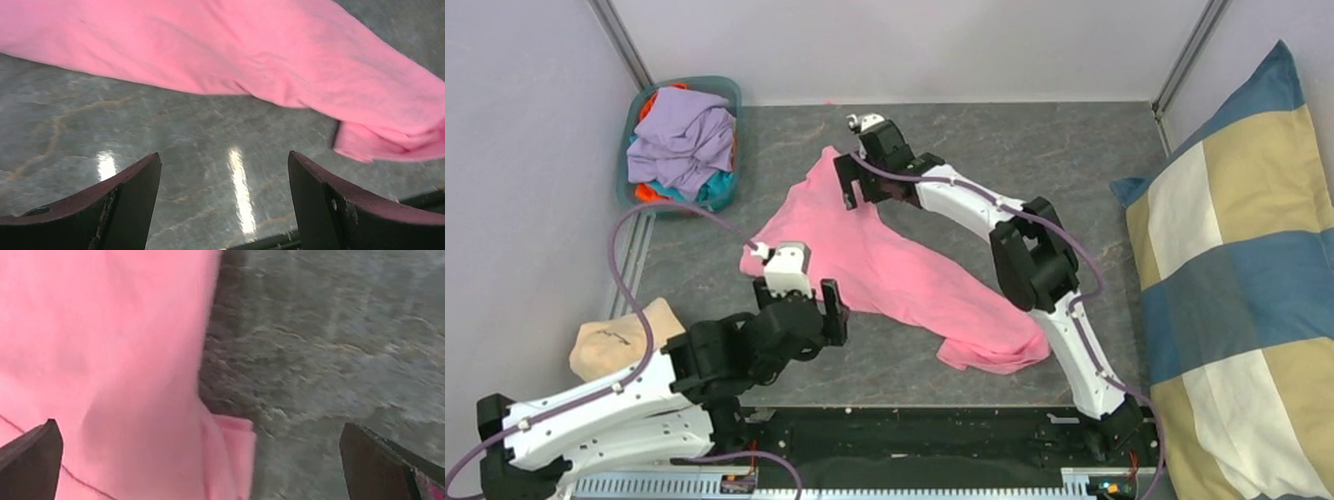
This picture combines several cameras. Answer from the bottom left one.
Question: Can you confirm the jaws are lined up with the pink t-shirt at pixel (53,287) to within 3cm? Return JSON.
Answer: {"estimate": false}

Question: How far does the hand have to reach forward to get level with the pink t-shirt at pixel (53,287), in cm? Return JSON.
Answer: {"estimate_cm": 6.3}

